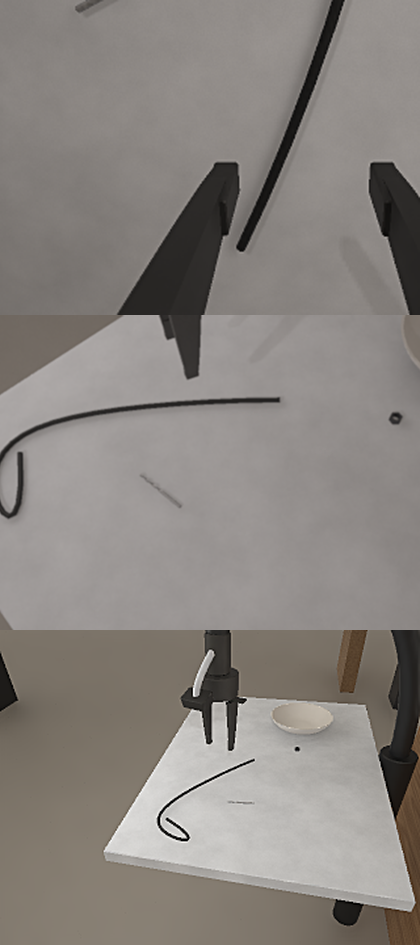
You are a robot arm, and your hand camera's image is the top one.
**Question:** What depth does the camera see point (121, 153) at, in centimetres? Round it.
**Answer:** 26 centimetres.

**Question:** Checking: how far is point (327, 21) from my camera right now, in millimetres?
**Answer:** 193 millimetres.

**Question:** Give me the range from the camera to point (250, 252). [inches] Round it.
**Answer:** 11 inches.

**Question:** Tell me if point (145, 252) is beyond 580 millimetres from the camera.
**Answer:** No.

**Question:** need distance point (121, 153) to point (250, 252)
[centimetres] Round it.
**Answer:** 11 centimetres.

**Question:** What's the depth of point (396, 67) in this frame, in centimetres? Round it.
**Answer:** 20 centimetres.

